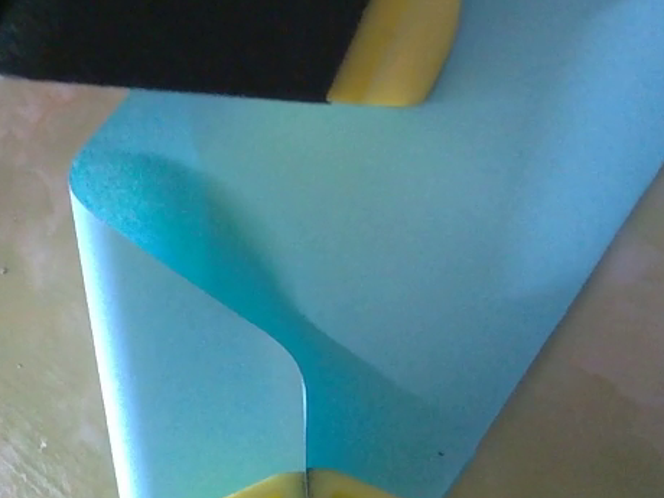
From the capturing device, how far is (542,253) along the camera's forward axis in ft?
0.305

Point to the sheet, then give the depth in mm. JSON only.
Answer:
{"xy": [479, 220], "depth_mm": 96}

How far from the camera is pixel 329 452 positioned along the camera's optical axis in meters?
0.099

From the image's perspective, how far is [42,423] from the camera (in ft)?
0.423

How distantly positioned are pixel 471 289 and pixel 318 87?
46 mm

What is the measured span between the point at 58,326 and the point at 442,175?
0.312 ft

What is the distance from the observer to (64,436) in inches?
4.97

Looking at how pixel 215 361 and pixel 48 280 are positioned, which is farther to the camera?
pixel 48 280

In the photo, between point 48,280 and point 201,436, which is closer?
point 201,436

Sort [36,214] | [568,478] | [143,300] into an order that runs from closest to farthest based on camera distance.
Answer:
[568,478] < [143,300] < [36,214]

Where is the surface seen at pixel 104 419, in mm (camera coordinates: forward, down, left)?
(122, 39, 52)

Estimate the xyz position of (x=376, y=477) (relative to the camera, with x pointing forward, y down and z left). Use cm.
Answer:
(9.7, 4.0, -0.8)

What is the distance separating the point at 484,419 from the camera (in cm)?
9.5

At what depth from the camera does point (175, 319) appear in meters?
0.111

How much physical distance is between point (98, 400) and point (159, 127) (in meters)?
0.063

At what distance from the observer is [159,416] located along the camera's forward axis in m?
0.109

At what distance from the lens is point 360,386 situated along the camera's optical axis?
101 millimetres

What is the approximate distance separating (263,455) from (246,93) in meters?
0.068
